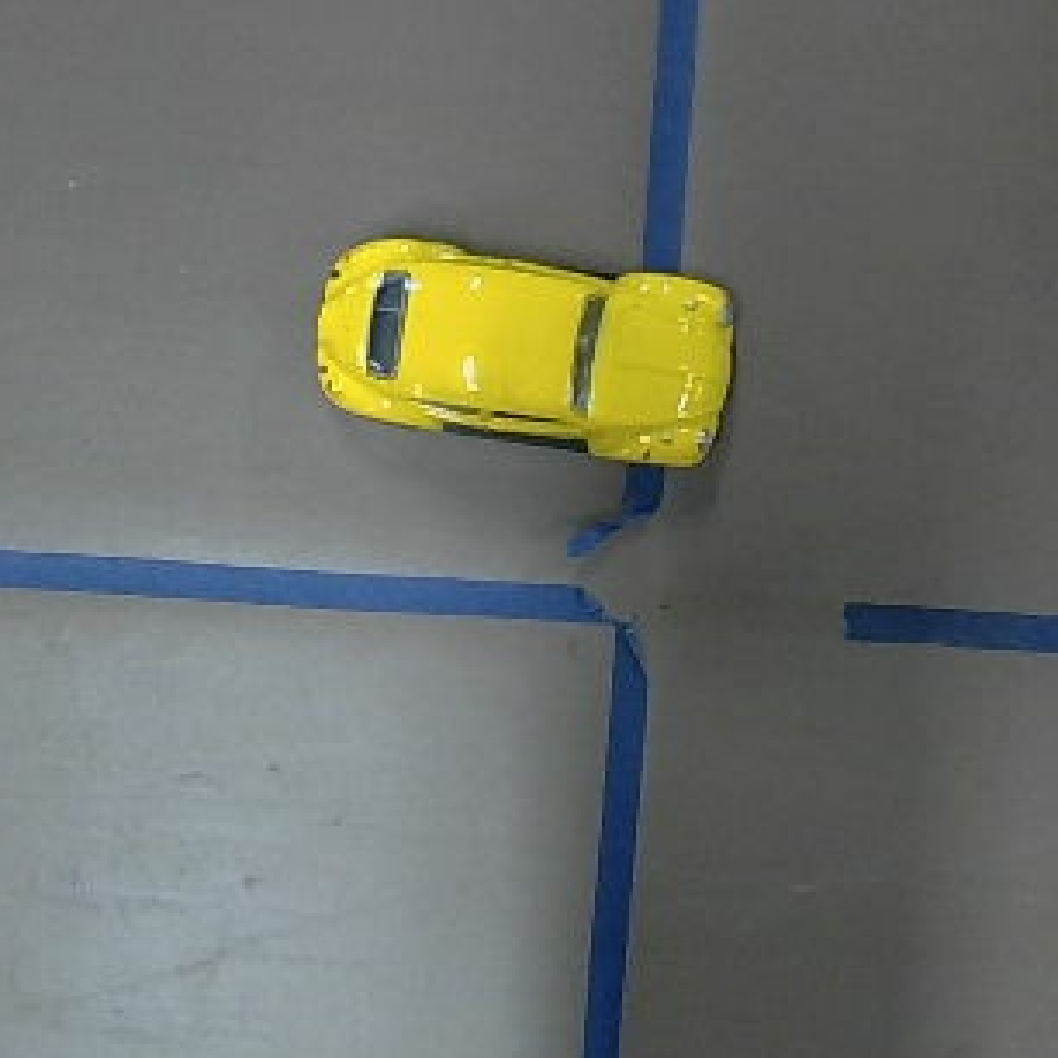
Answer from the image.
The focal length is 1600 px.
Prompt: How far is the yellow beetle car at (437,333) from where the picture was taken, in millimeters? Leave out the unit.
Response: 392

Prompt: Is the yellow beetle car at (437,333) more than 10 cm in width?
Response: No.

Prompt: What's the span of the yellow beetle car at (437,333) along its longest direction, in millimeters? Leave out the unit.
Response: 106

